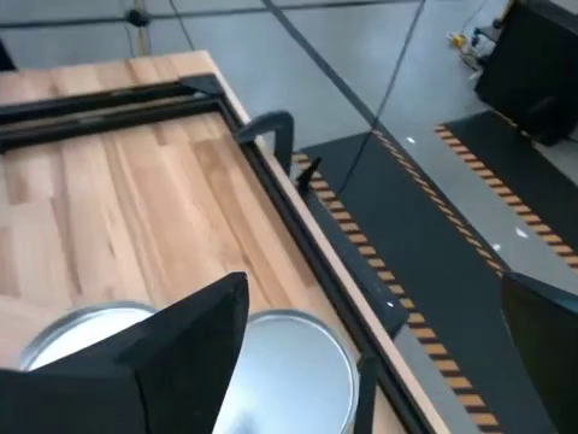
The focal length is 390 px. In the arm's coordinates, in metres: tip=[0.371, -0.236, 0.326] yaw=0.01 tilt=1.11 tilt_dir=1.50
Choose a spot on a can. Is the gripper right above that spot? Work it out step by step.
Can: at (292, 392)
Where the gripper would land: (335, 390)
Error right in the picture ≈ -0.019 m
Error up in the picture ≈ -0.002 m
Picture right, in the arm's axes = (cos(yaw), sin(yaw)) = (cos(0.01), sin(0.01)) = (1.000, 0.010)
Picture up, in the arm's axes = (-sin(yaw), cos(yaw)) = (-0.010, 1.000)
Move = error right × picture right + error up × picture up = -0.019 × (1.000, 0.010) + (-0.002) × (-0.010, 1.000) = (-0.019, -0.002) m
Target = tip + move = (0.371, -0.236) + (-0.019, -0.002) = (0.352, -0.238) m
Distance to move = √((-0.019)² + (-0.002)²) = 0.019 m
Lined up (within 0.02 m)? 0.019 < 0.02, so yes
